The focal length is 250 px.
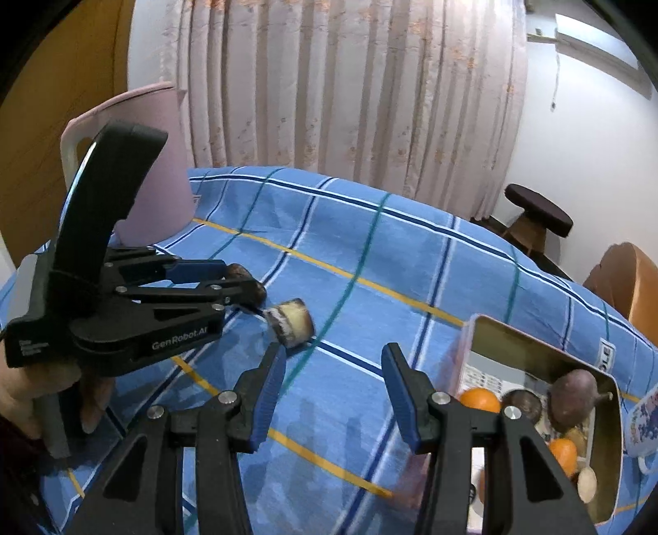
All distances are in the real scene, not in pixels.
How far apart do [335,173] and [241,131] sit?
1.601ft

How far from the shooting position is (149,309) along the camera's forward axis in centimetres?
9.3

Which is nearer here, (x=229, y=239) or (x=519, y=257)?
(x=519, y=257)

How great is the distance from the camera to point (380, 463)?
127mm

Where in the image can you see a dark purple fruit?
(574,397)

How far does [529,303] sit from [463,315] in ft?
0.233

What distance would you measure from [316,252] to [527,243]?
1848mm

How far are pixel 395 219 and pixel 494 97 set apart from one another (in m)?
1.861

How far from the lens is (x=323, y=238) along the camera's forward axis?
0.263 meters

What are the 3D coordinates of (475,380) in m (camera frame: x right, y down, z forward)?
(0.115, 0.078, 0.169)

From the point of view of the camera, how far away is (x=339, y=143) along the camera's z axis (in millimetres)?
996

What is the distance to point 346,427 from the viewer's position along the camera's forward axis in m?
0.145

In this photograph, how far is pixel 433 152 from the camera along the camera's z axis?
124.2cm

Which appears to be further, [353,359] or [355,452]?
[353,359]

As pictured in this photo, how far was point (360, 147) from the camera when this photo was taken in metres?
1.053

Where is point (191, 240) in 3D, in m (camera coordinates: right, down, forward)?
(-0.180, -0.054, 0.283)

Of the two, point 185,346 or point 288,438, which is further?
point 288,438

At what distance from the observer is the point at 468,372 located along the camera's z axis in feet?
0.573
